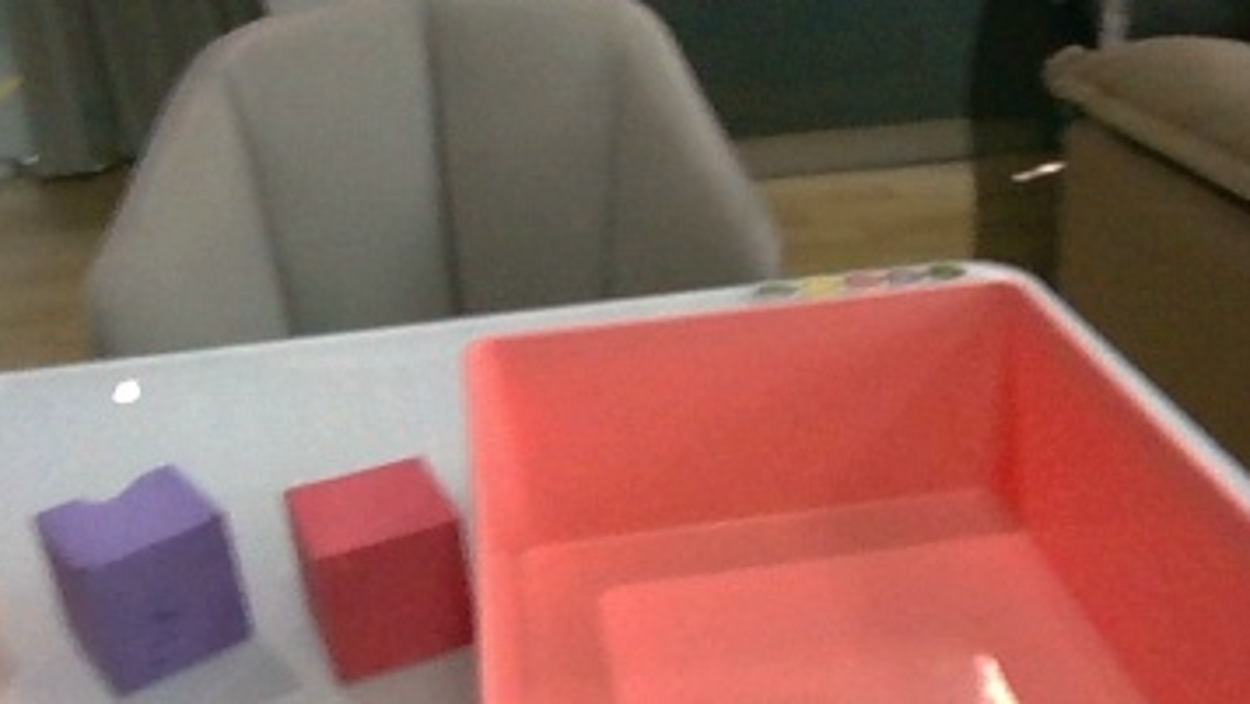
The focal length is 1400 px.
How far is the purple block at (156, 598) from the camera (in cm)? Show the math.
Real size ~ 7.2 cm
Endpoints: (119, 498), (181, 666)
Size in pixels = sqrt((181 - 119)**2 + (666 - 498)**2) = 179 px
Distance = focal length * real size / size in pixels = 1400 * 7.2 / 179 = 56.3 cm
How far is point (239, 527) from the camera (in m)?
0.67
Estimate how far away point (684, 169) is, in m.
1.00
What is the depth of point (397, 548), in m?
0.54
